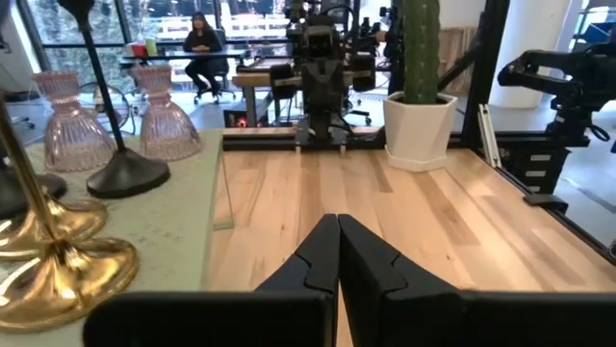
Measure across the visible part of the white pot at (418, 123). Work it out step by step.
Actual size ≈ 14.1 cm
Opposite edges: (417, 172), (419, 105)
Size in pixels = √((419 - 417)² + (172 - 105)²) = 67 px
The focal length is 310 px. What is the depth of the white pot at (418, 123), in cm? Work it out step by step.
Depth = focal length × actual size / size in pixels = 310 × 14.1 / 67 = 65.2 cm
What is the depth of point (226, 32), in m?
4.336
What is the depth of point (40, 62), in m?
4.493
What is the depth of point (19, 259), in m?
0.199
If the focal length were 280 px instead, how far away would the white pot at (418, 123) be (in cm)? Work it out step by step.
Depth = focal length × actual size / size in pixels = 280 × 14.1 / 67 = 58.9 cm
